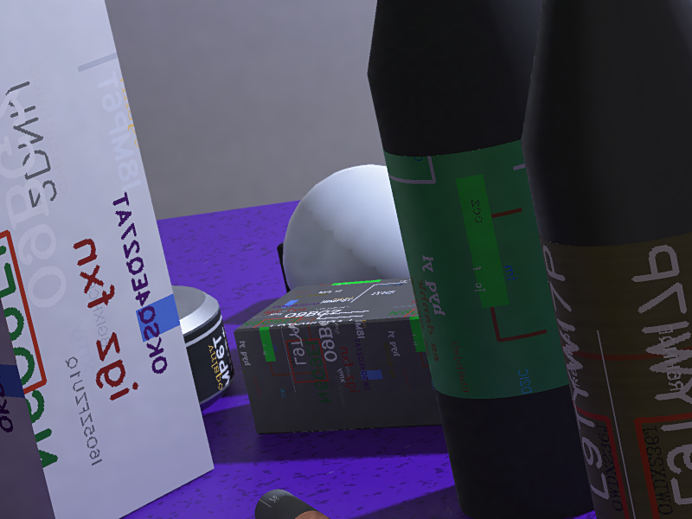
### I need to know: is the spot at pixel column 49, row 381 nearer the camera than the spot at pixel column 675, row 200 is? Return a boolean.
false

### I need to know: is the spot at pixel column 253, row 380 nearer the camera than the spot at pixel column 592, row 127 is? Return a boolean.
false

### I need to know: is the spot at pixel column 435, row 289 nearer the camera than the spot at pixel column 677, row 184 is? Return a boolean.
false

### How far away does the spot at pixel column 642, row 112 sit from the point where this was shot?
69.3 cm

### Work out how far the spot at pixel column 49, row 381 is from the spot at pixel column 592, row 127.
28.7 cm

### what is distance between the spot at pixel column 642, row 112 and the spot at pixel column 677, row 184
1.9 cm

